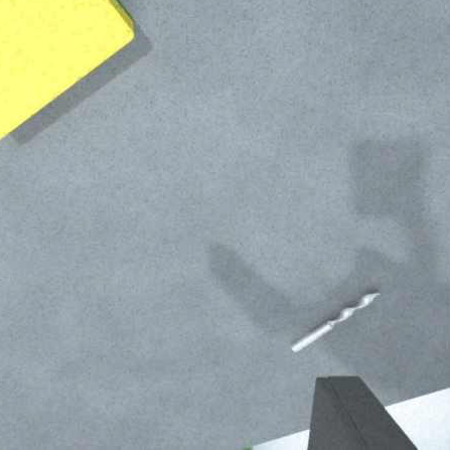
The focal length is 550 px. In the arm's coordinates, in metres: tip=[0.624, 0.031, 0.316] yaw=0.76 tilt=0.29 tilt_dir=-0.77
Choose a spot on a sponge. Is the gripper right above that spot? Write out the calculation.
Sponge: pixel (23, 34)
Going straight down, the gripper lands at: (123, 41)
Gap right in the picture ≈ -0.053 m
Gap up in the picture ≈ 0.012 m
Picture right, in the arm's axes = (cos(yaw), sin(yaw)) = (cos(0.76), sin(0.76)) = (0.725, 0.689)
Picture up, in the arm's axes = (-sin(yaw), cos(yaw)) = (-0.689, 0.725)
Move = gap right × picture right + gap up × picture up = -0.053 × (0.725, 0.689) + 0.012 × (-0.689, 0.725) = (-0.047, -0.028) m
New position = tip + move = (0.624, 0.031) + (-0.047, -0.028) = (0.577, 0.003) m
Length of the move = √((-0.047)² + (-0.028)²) = 0.055 m
Lined up (within 0.02 m)? 0.055 ≥ 0.02, so no
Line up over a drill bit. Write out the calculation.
Drill bit: pixel (330, 323)
Going straight down, the gripper lands at: (123, 41)
Gap right in the picture ≈ 0.174 m
Gap up in the picture ≈ -0.229 m
Picture right, in the arm's axes = (cos(yaw), sin(yaw)) = (cos(0.76), sin(0.76)) = (0.725, 0.689)
Picture up, in the arm's axes = (-sin(yaw), cos(yaw)) = (-0.689, 0.725)
Move = gap right × picture right + gap up × picture up = 0.174 × (0.725, 0.689) + (-0.229) × (-0.689, 0.725) = (0.284, -0.046) m
New position = tip + move = (0.624, 0.031) + (0.284, -0.046) = (0.908, -0.015) m
Length of the move = √(0.284² + (-0.046)²) = 0.288 m
Already lined up (within 0.02 m)? 0.288 ≥ 0.02, so no
